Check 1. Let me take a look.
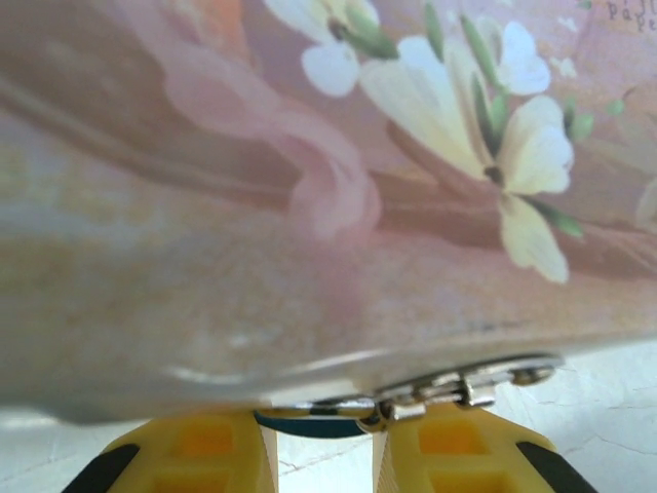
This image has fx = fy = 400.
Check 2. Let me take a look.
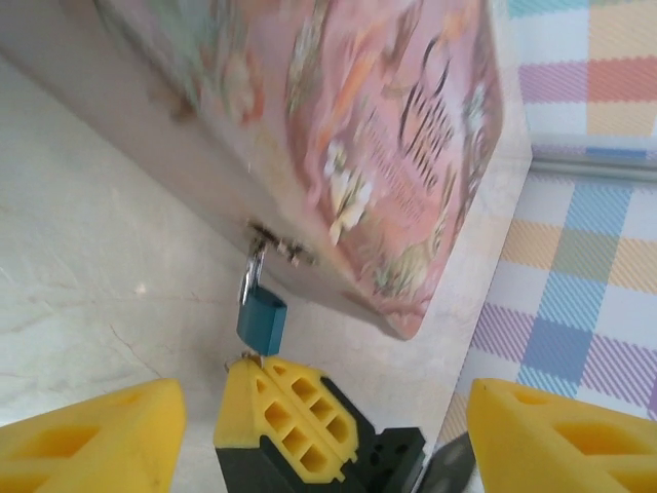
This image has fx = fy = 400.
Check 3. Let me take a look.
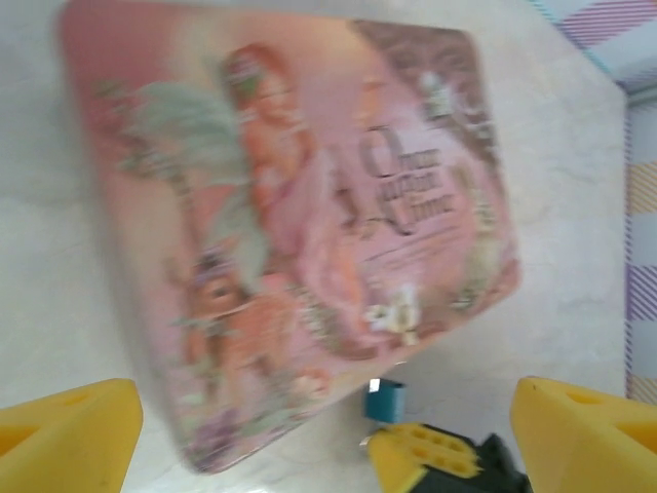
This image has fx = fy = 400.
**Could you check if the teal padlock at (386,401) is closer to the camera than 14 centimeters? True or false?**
False

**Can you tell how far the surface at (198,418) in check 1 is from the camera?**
Around 7.1 centimeters

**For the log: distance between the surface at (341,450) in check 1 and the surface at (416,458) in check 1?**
Around 9.7 centimeters

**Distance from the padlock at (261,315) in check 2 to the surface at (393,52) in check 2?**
Around 11.9 centimeters

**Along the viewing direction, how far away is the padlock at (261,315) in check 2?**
Around 17.0 centimeters

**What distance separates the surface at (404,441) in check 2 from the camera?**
Around 20.2 centimeters

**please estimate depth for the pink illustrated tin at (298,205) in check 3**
Around 17.9 centimeters

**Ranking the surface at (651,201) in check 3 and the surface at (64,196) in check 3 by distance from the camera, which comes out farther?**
The surface at (651,201) in check 3

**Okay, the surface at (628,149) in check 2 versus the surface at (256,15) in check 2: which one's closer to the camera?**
The surface at (256,15) in check 2

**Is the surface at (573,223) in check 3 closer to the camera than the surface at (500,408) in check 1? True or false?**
False

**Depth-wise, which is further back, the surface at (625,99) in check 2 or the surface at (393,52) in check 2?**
The surface at (625,99) in check 2

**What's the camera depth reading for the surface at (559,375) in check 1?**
Around 20.2 centimeters

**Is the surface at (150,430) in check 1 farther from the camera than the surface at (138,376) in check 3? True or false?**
False

